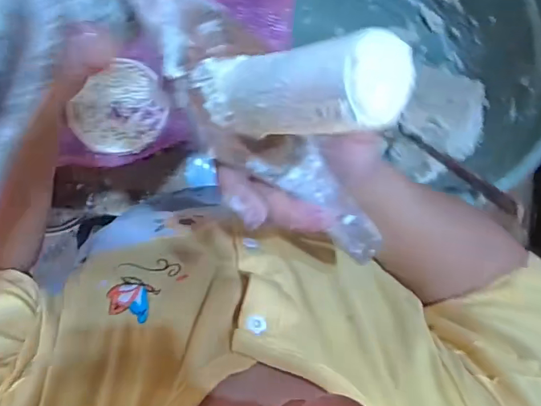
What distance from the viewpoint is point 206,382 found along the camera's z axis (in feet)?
0.807

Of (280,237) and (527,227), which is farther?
(527,227)

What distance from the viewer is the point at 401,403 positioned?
0.246 metres

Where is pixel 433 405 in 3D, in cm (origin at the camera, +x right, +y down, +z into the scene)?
(8.8, 10.9, 24.6)

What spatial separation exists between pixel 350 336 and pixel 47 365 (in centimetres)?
17.6

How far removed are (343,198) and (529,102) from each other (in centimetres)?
46.2

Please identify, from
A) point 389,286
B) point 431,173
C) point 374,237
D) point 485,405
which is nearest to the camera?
point 485,405

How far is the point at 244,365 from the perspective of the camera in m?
0.259

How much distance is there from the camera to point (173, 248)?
1.085ft

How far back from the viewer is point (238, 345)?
26.8cm

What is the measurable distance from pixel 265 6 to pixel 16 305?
34.7cm

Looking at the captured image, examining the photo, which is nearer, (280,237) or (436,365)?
(436,365)

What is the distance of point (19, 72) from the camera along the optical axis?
145 mm

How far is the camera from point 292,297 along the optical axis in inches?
11.92

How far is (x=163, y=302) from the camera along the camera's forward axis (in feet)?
0.950

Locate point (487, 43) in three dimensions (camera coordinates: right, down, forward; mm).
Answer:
(310, -228, 680)

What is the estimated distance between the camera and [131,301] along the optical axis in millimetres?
288

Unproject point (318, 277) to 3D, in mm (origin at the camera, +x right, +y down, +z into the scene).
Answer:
(34, 53, 323)

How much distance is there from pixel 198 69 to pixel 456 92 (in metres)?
0.574

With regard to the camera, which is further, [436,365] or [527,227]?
[527,227]

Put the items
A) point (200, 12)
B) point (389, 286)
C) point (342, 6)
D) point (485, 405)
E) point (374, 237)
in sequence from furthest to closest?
1. point (342, 6)
2. point (389, 286)
3. point (374, 237)
4. point (485, 405)
5. point (200, 12)

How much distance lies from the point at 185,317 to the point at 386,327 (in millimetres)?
126

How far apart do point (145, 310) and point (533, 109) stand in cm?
55.2
